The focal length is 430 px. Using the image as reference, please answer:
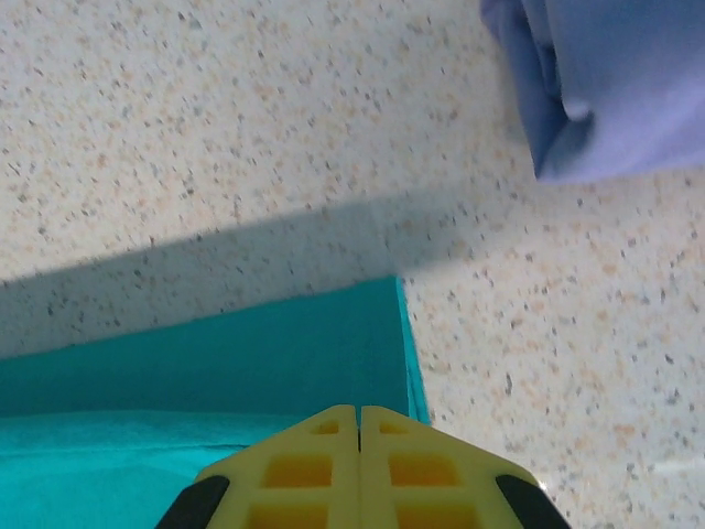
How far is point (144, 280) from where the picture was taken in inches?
7.35

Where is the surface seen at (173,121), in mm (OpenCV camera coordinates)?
(-76, -62, 181)

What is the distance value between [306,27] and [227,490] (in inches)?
6.66

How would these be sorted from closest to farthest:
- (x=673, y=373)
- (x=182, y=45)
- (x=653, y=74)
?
(x=653, y=74)
(x=673, y=373)
(x=182, y=45)

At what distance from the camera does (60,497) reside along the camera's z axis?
196 mm

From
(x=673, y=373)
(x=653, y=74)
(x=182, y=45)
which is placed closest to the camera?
(x=653, y=74)

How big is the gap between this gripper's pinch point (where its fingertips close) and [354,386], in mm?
78

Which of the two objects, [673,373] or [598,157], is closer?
[598,157]

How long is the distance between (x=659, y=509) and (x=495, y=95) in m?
0.167

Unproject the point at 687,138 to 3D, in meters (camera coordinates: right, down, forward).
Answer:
(0.087, -0.034, 0.112)

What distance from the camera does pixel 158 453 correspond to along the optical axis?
18.1cm

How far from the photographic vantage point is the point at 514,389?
0.166 metres

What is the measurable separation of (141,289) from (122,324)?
0.018 metres

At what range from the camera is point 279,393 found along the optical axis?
0.574 ft

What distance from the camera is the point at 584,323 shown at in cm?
16.1

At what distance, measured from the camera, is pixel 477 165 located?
0.537 feet

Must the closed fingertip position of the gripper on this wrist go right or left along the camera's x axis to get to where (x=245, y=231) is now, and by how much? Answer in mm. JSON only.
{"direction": "left", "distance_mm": 47}

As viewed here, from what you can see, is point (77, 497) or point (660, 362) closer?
point (660, 362)

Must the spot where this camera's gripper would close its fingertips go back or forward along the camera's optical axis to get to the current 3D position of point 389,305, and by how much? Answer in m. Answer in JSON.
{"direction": "forward", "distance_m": 0.076}

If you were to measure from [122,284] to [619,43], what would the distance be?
0.197 meters

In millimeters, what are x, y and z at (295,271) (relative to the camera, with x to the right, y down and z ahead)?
(-24, 1, 176)

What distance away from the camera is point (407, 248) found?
16.9 centimetres

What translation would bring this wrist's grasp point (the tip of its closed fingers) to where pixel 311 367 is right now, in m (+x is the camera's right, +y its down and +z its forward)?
(-0.019, 0.005, 0.080)

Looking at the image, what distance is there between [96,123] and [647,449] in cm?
25.9

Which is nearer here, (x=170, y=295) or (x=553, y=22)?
(x=553, y=22)

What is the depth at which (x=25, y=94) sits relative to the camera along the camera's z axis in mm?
191

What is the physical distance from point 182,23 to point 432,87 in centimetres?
10.8
